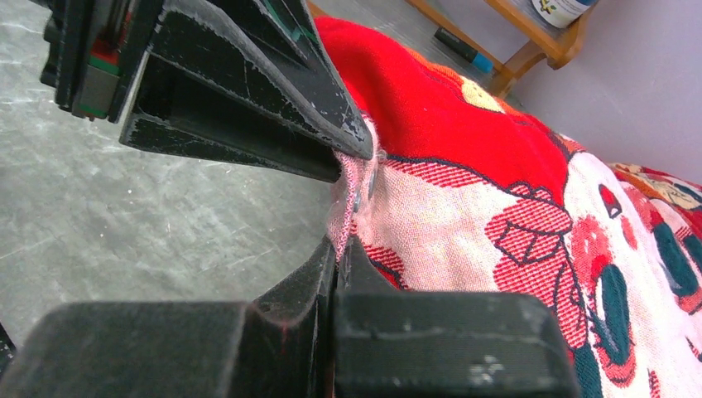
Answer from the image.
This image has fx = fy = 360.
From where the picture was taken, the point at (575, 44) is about 415 mm away.
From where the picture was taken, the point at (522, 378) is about 30 mm away.
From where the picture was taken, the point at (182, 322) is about 33 mm away.
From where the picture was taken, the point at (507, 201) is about 168 mm away.
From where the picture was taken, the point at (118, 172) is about 328 mm away.
